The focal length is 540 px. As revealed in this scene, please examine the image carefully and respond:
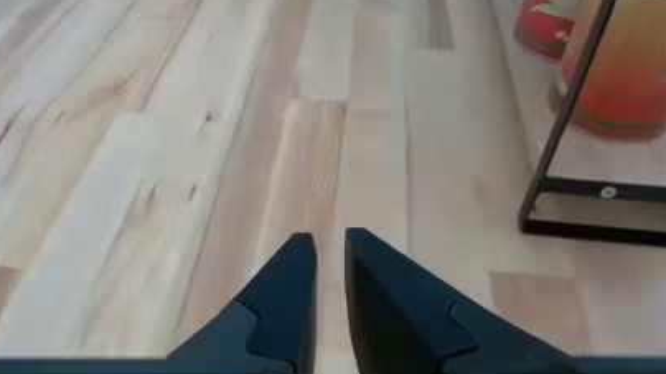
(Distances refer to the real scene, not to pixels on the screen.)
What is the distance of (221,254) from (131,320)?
0.061 m

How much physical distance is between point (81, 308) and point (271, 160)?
152 millimetres

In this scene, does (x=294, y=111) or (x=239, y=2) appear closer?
(x=294, y=111)

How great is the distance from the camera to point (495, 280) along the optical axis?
0.998 ft

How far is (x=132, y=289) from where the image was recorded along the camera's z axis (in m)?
0.291

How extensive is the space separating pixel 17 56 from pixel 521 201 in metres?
0.433

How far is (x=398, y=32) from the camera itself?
18.97 inches

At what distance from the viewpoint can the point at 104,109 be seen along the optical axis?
1.310 ft

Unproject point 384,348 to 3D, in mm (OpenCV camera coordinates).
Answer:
(7, 24, 81)

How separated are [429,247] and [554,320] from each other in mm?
73

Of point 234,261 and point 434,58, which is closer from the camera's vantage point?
point 234,261

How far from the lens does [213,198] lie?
33.9cm

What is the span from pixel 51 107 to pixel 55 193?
3.90 inches

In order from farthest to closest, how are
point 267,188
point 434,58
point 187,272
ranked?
point 434,58 → point 267,188 → point 187,272

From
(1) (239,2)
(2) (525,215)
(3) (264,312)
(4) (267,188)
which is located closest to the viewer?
(3) (264,312)

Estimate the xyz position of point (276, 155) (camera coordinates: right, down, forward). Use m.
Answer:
(-0.040, -0.022, 0.368)

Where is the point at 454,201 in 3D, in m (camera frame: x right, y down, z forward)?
(0.074, 0.009, 0.344)

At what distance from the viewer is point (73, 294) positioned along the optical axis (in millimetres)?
286

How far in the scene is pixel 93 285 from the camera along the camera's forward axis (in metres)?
0.291

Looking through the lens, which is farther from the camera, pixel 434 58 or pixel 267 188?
pixel 434 58

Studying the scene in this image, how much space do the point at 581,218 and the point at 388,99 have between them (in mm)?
158

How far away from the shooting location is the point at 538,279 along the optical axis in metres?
0.306

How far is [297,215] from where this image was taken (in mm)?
332
